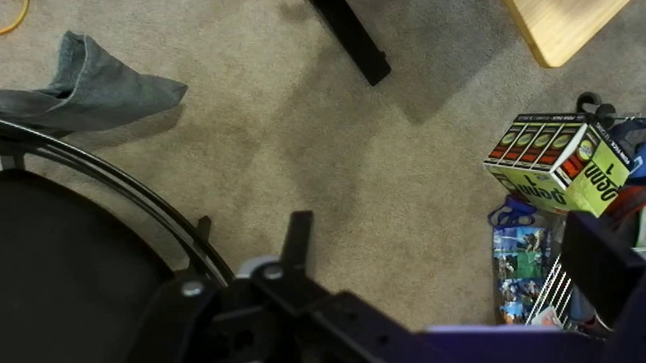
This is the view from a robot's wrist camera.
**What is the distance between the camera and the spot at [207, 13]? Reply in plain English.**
The distance between the lens and the spot at [207, 13] is 1.22 m.

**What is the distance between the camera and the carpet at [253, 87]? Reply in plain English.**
The distance between the lens and the carpet at [253, 87] is 1.28 m.

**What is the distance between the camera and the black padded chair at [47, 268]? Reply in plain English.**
The distance between the lens and the black padded chair at [47, 268] is 0.76 m.

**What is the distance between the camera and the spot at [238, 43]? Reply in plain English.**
The distance between the lens and the spot at [238, 43] is 1.25 m.

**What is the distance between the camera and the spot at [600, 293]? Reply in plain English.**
The distance between the lens and the spot at [600, 293] is 0.13 m.

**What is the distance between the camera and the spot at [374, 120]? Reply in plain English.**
The distance between the lens and the spot at [374, 120] is 1.39 m.

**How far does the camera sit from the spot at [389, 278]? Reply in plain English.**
The distance from the camera to the spot at [389, 278] is 1.48 m.

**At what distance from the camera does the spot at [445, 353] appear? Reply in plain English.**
From where the picture was taken, the spot at [445, 353] is about 0.08 m away.

